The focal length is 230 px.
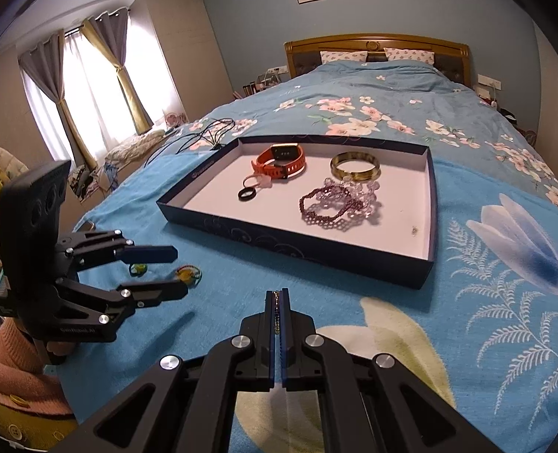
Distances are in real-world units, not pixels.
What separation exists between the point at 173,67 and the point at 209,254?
2.642m

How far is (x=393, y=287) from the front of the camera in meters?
0.144

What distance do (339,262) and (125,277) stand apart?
0.231 meters

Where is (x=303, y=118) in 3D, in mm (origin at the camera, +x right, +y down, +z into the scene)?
(67, -300, 578)

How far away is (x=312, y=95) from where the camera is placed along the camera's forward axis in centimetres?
81.0

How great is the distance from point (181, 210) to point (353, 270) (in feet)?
0.607

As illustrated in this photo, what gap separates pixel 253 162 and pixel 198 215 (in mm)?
121

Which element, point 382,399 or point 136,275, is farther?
point 136,275

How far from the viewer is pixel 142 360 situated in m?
0.136

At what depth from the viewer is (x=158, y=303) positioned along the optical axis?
0.144m

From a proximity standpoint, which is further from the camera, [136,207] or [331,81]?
[331,81]

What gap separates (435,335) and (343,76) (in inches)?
68.41

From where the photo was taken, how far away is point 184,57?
1877mm

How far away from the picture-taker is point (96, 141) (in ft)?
5.497

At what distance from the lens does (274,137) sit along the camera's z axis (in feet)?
1.099

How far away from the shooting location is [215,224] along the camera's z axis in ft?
0.702

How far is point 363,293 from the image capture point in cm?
14.8

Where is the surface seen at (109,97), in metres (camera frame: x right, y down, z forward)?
(-1.796, -1.438, 1.629)

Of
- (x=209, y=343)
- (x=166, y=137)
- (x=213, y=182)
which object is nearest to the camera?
(x=209, y=343)

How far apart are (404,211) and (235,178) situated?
22.5 cm

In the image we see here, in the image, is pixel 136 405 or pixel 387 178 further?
pixel 387 178

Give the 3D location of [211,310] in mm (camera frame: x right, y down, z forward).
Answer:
(-53, 66, 165)

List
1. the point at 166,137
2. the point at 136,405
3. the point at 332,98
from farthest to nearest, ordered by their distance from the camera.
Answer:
the point at 166,137, the point at 332,98, the point at 136,405
